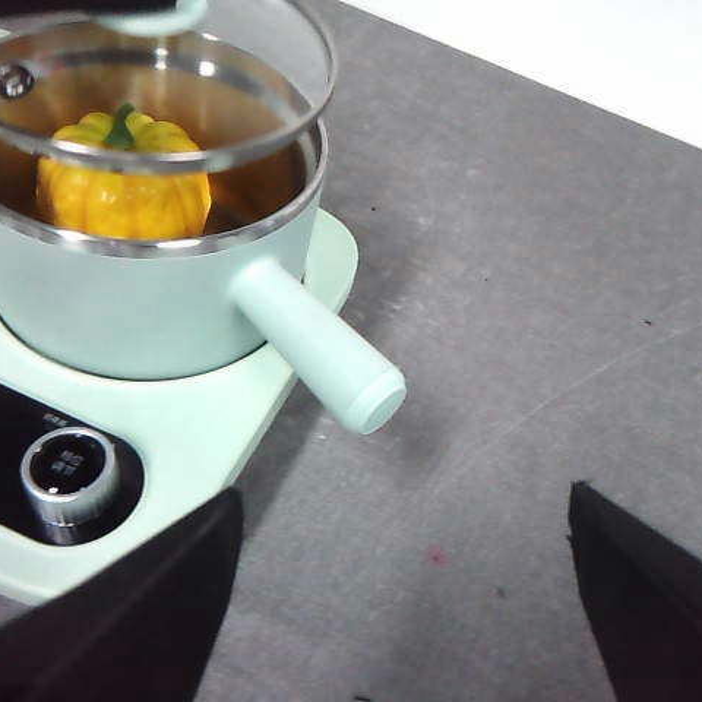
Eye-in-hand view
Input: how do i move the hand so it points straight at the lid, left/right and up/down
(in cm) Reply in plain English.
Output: The horizontal and vertical correction to target the lid is 8.3 centimetres to the left and 8.1 centimetres up.
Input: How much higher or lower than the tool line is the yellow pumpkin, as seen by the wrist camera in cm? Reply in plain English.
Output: In the wrist view, the vertical jog that puts the tool tip in line with the yellow pumpkin is 2.3 centimetres up.
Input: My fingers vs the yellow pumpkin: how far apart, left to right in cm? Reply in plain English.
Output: I need to move sideways to line up with the yellow pumpkin, and the move is 13.3 centimetres to the left.
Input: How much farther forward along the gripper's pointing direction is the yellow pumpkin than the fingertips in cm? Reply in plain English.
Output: Only counting the approach direction, the yellow pumpkin is forward of the fingertip plane by 21.0 centimetres.
